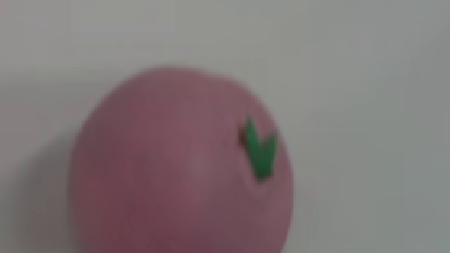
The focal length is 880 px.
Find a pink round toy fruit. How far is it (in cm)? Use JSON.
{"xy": [182, 177], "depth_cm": 20.6}
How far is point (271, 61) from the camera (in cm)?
27.2
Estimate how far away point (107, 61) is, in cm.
26.6
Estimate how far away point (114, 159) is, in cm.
20.8
